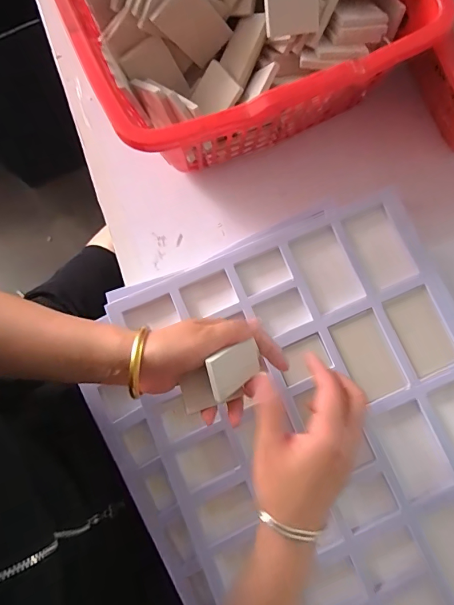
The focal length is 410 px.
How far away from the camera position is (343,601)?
415 mm

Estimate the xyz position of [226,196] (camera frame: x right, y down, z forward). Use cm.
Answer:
(0.1, -14.2, 53.0)

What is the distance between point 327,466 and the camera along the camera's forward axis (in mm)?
307

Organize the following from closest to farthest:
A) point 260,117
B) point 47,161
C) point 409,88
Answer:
point 260,117
point 409,88
point 47,161

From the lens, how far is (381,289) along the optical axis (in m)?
0.446

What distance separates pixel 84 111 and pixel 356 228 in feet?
1.303

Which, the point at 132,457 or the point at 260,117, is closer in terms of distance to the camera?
the point at 260,117

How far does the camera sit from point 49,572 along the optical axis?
472mm

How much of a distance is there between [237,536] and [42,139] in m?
1.276

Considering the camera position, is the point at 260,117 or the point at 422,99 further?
the point at 422,99

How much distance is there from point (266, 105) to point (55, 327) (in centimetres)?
26.7

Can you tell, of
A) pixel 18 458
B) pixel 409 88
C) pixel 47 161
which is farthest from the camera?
pixel 47 161

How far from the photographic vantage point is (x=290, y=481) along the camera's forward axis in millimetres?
314

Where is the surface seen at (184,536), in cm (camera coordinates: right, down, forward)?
(-4.2, 23.4, 44.4)

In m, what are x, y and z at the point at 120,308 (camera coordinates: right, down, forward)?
(-0.113, 0.002, 0.452)

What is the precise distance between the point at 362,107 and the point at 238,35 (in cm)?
17.9

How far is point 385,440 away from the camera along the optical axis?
0.435 meters

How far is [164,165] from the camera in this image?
527 millimetres

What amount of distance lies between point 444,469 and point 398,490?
52 millimetres

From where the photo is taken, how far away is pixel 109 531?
501 millimetres

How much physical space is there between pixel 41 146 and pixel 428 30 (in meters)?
1.245

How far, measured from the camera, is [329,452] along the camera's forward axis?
1.012 feet

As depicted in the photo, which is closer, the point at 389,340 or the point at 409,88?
the point at 389,340
